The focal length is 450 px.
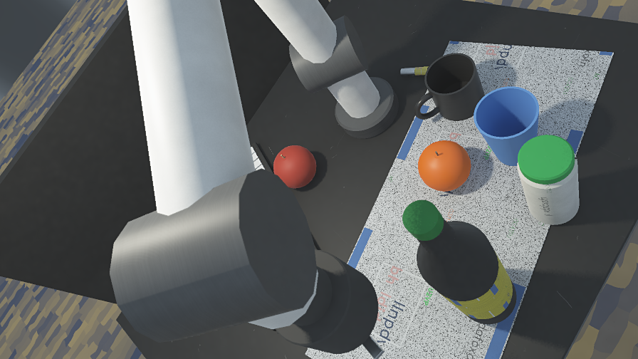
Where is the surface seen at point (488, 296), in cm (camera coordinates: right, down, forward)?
(17.9, 12.4, 47.5)

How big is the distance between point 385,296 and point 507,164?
0.26 m

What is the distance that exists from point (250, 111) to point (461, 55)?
0.56 m

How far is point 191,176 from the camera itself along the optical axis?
0.873 ft

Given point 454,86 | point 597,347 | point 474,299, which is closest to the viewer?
point 474,299

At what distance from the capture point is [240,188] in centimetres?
24.6

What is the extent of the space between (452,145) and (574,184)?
17.6 centimetres

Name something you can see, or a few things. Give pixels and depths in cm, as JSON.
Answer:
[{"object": "jar", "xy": [550, 179], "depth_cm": 48.4}, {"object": "mug", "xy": [451, 80], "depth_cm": 75.4}, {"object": "battery", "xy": [414, 71], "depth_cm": 80.3}, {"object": "bottle", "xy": [460, 264], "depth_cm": 41.6}]

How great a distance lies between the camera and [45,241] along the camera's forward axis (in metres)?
0.86

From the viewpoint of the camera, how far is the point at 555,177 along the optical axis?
482mm

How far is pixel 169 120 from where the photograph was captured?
0.28 m

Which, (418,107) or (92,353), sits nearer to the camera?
(418,107)

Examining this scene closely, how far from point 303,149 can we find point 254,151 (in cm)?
14.8

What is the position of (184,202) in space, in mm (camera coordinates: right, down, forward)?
(-78, 13, 262)

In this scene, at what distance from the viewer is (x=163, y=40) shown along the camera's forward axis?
29.2 centimetres

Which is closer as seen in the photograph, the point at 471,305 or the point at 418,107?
the point at 471,305

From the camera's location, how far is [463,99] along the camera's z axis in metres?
0.68

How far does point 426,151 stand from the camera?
2.171 feet
